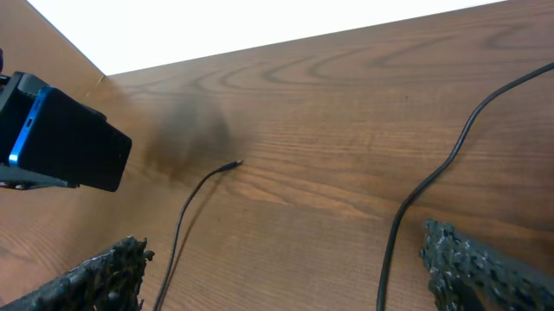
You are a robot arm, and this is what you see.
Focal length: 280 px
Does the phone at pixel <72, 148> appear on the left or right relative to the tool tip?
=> Left
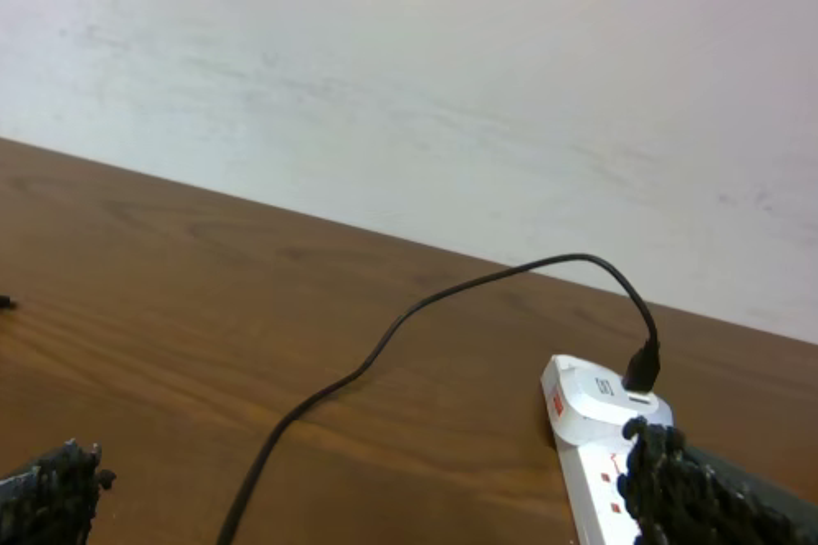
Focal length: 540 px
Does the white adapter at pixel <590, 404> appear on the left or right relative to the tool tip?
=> Right
